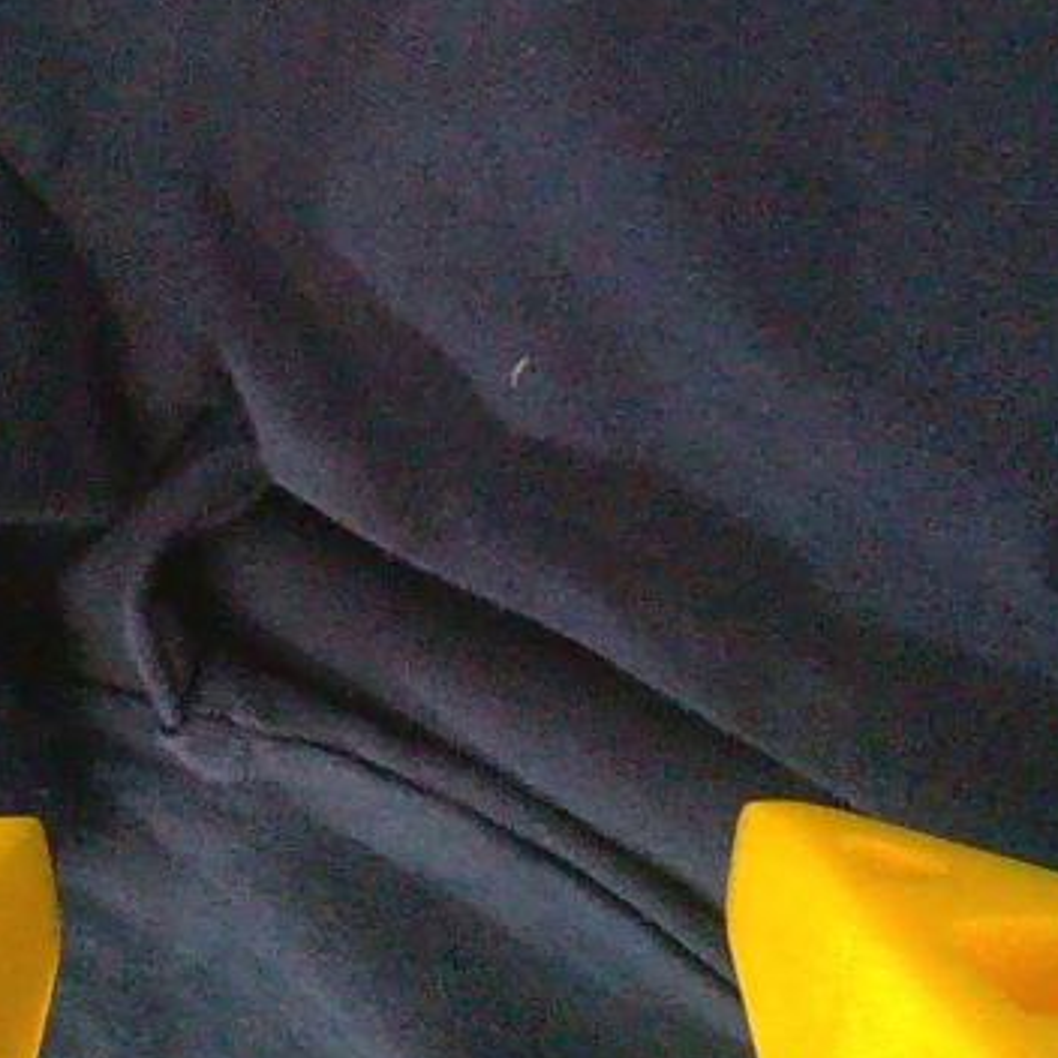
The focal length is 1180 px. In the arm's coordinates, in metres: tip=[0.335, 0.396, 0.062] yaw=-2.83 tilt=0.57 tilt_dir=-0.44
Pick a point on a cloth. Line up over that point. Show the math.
Cloth: pixel (371, 314)
Going straight down, the gripper lands at: (511, 750)
Offset right in the picture ≈ -0.015 m
Offset up in the picture ≈ 0.045 m
Picture right, in the arm's axes = (cos(yaw), sin(yaw)) = (cos(-2.83), sin(-2.83)) = (-0.952, -0.307)
Picture up, in the arm's axes = (-sin(yaw), cos(yaw)) = (0.307, -0.952)
Move = offset right * picture right + offset up * picture up = -0.015 * (-0.952, -0.307) + 0.045 * (0.307, -0.952) = (0.028, -0.038) m
Target = tip + move = (0.335, 0.396) + (0.028, -0.038) = (0.363, 0.358) m
Length of the move = sqrt(0.028^2 + (-0.038)^2) = 0.047 m
Lined up before moving (within 0.02 m)? 0.047 >= 0.02, so no
